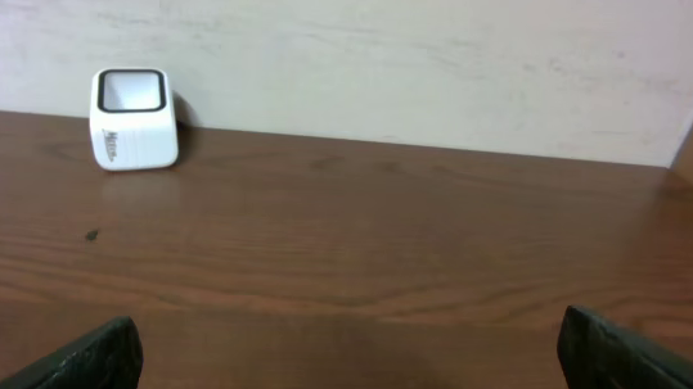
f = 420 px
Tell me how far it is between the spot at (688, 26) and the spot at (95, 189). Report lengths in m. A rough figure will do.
approximately 0.74 metres

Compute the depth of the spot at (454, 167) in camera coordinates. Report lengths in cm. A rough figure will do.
approximately 57 centimetres

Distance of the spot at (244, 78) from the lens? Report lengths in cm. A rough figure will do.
approximately 56 centimetres

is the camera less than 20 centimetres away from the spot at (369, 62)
no

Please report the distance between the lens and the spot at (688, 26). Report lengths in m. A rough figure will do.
approximately 0.53 metres

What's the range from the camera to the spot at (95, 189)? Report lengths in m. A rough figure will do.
approximately 0.43 metres

